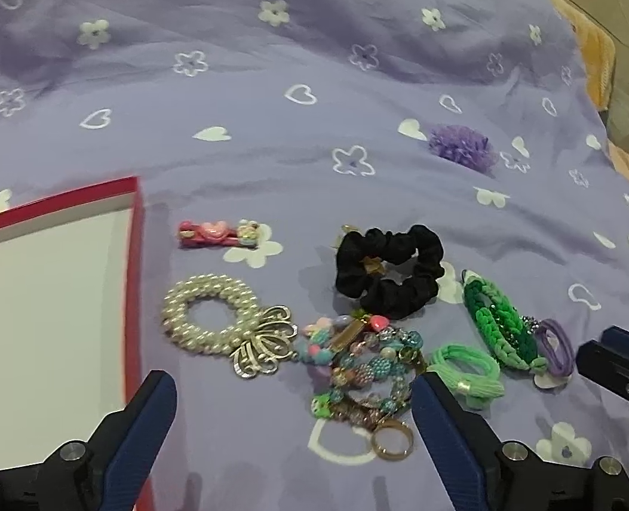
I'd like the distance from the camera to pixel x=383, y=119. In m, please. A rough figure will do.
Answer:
Pixel x=383, y=119 lies at roughly 0.44 meters from the camera.
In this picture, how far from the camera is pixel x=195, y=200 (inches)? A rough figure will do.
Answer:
Relative to the camera, pixel x=195, y=200 sits at a depth of 11 inches.
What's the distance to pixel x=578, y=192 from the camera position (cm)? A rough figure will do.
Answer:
The camera sees pixel x=578, y=192 at a depth of 49 centimeters.
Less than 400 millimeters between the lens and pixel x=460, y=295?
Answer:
Yes.
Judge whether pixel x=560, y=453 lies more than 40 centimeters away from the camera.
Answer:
No.
